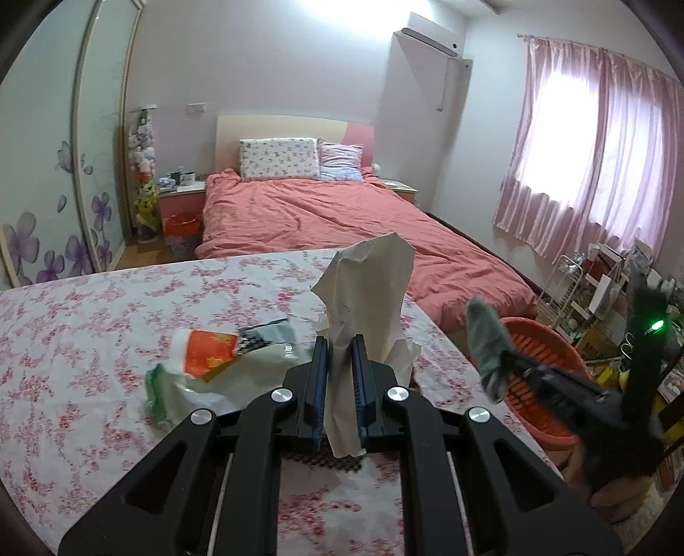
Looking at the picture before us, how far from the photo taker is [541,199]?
1836 mm

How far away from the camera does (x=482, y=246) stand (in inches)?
103.81

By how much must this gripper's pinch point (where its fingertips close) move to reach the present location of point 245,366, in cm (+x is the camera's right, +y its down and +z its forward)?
(-6.9, 2.9, 4.5)

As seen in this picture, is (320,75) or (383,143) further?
(383,143)

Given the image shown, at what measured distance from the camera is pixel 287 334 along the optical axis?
27.3 cm

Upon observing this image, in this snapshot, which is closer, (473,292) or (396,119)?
(473,292)

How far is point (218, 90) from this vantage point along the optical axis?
1.600 metres

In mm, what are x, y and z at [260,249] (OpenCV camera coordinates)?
(-319, -119, 1008)

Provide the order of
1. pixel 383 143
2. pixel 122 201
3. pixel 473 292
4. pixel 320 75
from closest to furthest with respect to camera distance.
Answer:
pixel 473 292 < pixel 122 201 < pixel 320 75 < pixel 383 143

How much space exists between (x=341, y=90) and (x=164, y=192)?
1805mm

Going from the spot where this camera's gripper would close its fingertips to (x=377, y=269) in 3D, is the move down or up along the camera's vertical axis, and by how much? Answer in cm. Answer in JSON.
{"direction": "up", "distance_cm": 3.9}

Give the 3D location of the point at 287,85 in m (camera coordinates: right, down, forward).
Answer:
(-0.466, -1.696, 1.821)

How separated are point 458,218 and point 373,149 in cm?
130.1

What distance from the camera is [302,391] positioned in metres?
0.079

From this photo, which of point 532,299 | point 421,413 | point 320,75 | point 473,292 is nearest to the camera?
point 421,413

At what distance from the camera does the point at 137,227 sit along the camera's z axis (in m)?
1.776

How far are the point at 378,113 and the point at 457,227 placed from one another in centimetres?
161.1

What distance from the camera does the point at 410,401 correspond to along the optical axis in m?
0.068

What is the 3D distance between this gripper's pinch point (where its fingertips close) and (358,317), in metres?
0.022

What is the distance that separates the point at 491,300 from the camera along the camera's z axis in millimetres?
935

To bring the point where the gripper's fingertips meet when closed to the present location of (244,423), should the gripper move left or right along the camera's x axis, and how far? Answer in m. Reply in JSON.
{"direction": "left", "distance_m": 0.025}

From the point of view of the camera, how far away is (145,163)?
150.8cm

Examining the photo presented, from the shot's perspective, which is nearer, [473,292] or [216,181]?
[473,292]

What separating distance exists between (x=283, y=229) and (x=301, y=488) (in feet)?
3.553

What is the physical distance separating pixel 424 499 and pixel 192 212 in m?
2.155

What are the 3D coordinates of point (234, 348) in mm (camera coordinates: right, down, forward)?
(-106, 69, 243)

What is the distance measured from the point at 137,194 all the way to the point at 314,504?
2.412m
